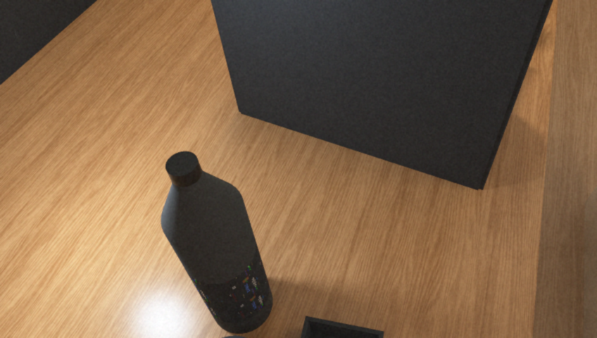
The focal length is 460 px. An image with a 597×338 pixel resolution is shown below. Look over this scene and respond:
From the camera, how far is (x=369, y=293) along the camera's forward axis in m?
0.65

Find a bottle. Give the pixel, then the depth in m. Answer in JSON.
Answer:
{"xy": [216, 245], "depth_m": 0.457}

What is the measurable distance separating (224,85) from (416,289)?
570 millimetres

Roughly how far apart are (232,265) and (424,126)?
37.4 centimetres

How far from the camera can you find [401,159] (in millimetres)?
783

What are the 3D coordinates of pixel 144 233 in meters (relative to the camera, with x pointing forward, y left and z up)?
(0.752, 0.250, -0.105)

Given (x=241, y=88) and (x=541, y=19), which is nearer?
(x=541, y=19)

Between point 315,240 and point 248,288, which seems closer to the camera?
point 248,288

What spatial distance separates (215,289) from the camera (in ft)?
1.73

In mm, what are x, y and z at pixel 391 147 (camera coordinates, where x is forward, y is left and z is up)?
(774, -155, 36)

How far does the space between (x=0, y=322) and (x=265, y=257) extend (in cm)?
39.6

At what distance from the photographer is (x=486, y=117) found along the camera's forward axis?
0.64 metres

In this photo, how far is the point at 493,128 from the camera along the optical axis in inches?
25.36

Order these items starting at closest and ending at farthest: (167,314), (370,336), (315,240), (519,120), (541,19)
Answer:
1. (541,19)
2. (370,336)
3. (167,314)
4. (315,240)
5. (519,120)

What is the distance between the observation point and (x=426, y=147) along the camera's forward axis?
73.5 cm

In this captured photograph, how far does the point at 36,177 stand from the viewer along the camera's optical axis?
851mm

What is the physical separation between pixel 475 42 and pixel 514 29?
4.7cm

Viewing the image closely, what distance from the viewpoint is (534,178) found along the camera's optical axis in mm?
755
